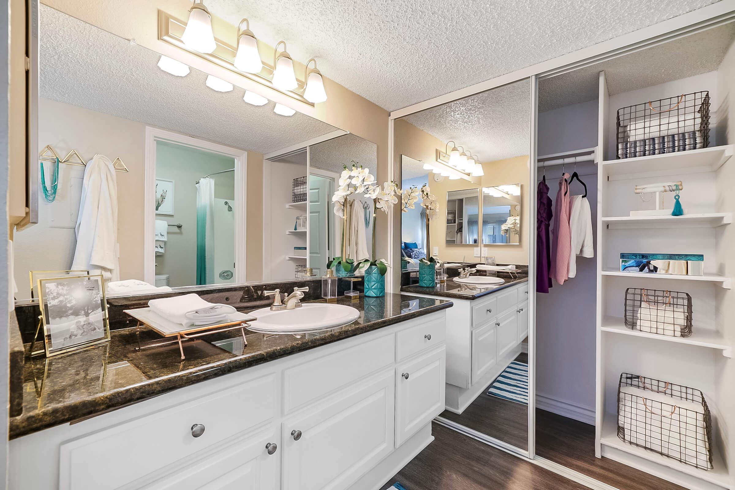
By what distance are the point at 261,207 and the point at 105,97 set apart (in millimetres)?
766

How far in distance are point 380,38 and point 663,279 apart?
7.03ft

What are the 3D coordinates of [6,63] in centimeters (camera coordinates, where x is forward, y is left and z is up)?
(43, 47, 24)

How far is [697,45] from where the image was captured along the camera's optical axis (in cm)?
162

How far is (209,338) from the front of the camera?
1.18 metres

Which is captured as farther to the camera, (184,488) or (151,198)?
(151,198)

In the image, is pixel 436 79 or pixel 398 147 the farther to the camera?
pixel 398 147

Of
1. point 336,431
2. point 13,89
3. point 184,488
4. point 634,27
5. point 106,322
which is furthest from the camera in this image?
point 634,27

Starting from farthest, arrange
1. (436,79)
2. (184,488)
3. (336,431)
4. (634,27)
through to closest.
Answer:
(436,79) > (634,27) > (336,431) > (184,488)

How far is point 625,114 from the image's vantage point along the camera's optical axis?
81.0 inches

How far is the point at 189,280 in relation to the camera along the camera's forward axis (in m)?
1.50

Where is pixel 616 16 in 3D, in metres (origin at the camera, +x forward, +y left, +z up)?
(1.54, -1.16, 1.07)

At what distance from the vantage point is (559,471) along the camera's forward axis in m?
1.78

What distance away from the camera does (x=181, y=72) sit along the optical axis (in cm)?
143

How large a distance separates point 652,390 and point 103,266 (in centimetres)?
287

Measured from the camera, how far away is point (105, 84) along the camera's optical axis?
1238 mm

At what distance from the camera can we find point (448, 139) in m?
2.49

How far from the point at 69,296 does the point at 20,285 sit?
22cm

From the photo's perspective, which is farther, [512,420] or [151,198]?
[512,420]

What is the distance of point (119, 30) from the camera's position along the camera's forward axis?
4.11 feet

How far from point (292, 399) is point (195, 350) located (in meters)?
0.36

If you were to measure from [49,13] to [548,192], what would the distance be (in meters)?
2.67

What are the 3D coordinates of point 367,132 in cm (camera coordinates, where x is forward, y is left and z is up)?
(241, 0, 82)
